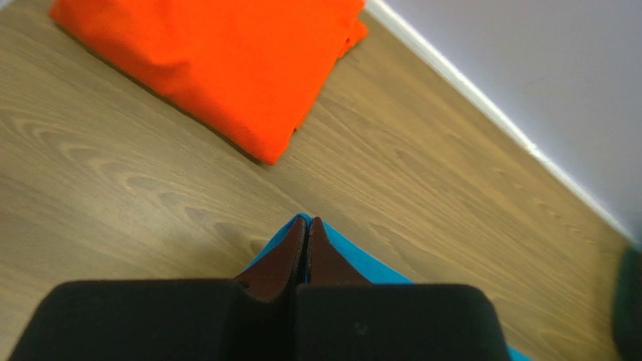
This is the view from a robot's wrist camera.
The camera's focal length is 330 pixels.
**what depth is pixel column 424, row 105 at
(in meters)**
0.412

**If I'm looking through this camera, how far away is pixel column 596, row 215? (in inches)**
21.0

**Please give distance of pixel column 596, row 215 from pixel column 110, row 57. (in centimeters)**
69.7

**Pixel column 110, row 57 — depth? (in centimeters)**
25.5

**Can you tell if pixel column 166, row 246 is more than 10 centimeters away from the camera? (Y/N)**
Y

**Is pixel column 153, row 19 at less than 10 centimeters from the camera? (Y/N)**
N

